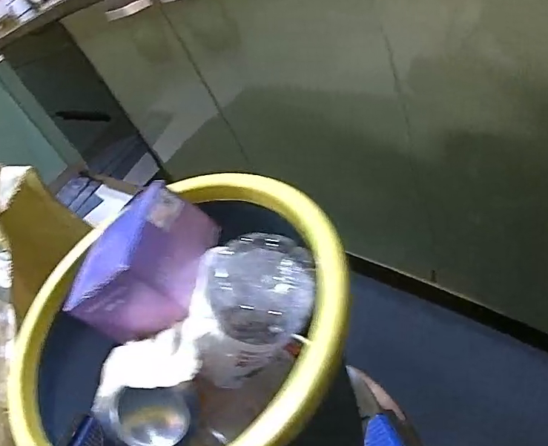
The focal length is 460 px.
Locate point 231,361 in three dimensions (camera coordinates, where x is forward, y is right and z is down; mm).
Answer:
(245, -23, 76)

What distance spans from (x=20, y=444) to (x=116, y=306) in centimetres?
10.7

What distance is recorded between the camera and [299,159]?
2.836 ft

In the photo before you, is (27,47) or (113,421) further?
(27,47)

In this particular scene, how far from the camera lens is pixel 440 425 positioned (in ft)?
2.501

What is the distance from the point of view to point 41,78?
1.319 m

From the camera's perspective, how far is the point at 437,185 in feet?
2.219

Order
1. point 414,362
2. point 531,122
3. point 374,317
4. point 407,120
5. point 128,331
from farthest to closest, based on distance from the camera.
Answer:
point 374,317
point 414,362
point 407,120
point 531,122
point 128,331

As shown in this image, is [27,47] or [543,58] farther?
[27,47]

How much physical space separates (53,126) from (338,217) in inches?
49.60

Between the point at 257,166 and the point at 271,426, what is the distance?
0.823m

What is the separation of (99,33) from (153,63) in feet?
0.553

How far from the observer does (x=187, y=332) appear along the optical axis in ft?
0.850

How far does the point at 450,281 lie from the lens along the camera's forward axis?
32.94 inches

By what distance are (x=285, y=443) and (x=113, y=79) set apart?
1.066 meters

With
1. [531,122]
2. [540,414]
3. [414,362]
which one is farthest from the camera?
[414,362]

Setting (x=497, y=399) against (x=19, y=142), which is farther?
(x=19, y=142)

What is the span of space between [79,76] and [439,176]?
979 millimetres

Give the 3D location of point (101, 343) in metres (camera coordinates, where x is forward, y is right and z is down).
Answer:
(0.337, -0.137, 0.094)

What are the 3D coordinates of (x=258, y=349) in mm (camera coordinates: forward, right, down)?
(236, -8, 66)

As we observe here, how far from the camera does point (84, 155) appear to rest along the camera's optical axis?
1.699m

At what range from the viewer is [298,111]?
75.7cm

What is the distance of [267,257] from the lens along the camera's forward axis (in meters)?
0.255
